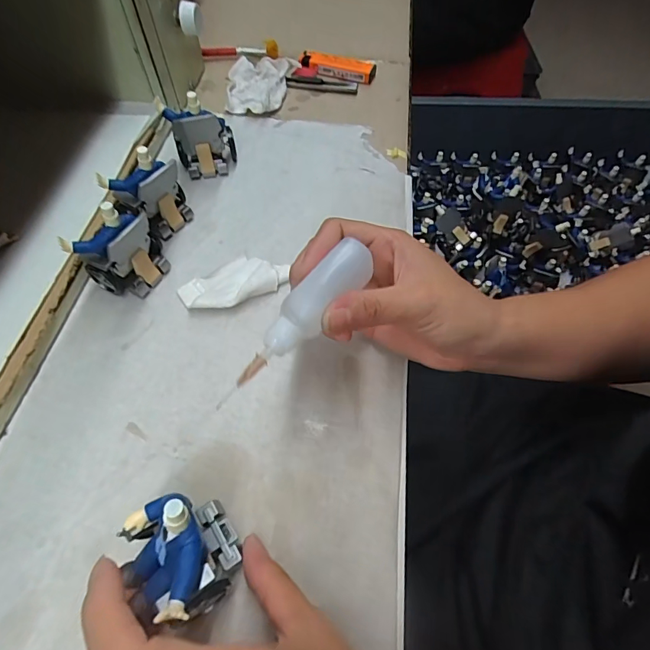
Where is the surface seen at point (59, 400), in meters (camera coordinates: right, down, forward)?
(-0.159, 0.045, 0.262)

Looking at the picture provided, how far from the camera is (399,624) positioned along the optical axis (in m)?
0.197

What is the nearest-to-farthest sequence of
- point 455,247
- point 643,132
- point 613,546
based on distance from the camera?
point 613,546, point 455,247, point 643,132

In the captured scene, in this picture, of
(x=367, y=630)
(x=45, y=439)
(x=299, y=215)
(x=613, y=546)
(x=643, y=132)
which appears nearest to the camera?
(x=367, y=630)

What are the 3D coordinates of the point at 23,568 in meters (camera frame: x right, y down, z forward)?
(-0.147, 0.119, 0.213)

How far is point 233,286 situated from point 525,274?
17.01 inches

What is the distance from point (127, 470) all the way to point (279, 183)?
9.77 inches

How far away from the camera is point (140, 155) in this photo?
289 mm

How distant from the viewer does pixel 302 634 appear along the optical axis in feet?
0.549

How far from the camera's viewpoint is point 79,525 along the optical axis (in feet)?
0.730

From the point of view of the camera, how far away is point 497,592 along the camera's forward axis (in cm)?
27.2

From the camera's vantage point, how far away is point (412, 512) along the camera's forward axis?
1.145ft

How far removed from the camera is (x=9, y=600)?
0.205m

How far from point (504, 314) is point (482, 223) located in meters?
0.367

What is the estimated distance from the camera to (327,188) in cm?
36.2

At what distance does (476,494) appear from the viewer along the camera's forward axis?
32.7 cm

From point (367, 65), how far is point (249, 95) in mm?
125

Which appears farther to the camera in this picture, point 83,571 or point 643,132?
point 643,132

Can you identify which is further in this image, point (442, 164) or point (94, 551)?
point (442, 164)

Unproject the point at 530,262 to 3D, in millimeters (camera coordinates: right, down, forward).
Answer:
(267, -81, 565)

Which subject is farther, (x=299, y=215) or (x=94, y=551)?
(x=299, y=215)

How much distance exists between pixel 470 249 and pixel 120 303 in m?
0.442

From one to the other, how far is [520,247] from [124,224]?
0.476 metres
